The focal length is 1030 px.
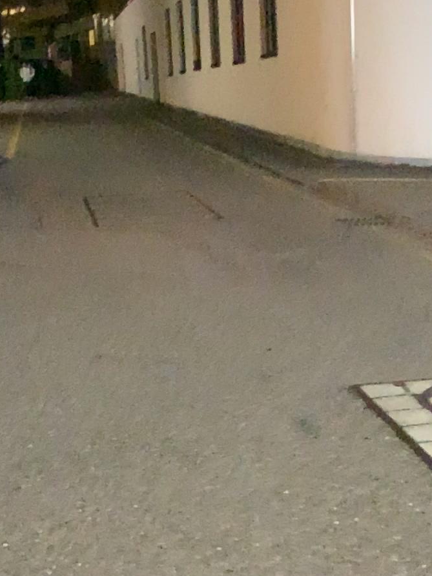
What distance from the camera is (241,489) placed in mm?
3494

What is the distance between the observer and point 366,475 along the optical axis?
3.60 meters

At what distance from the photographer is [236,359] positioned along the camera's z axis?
4.71 meters

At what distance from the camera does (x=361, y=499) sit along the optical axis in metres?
3.41

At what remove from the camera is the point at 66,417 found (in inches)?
163
